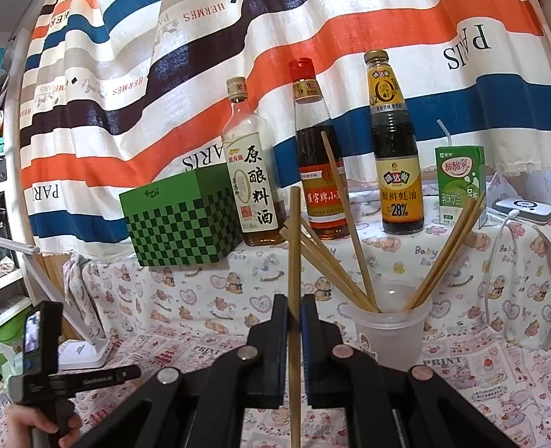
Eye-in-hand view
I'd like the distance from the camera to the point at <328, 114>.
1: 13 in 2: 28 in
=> 1: 13 in
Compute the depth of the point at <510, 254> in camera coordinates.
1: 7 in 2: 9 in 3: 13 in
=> 2: 9 in
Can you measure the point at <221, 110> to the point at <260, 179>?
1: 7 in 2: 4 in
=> 1: 7 in
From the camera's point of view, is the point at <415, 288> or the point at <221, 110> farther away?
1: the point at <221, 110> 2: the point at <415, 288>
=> 1: the point at <221, 110>
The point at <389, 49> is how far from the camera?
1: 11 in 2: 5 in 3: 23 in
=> 1: 11 in
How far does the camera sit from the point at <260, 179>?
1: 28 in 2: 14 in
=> 2: 14 in
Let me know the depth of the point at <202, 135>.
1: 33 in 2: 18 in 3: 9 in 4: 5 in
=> 2: 18 in
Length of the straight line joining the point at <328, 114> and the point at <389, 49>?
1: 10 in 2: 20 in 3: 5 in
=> 3: 5 in
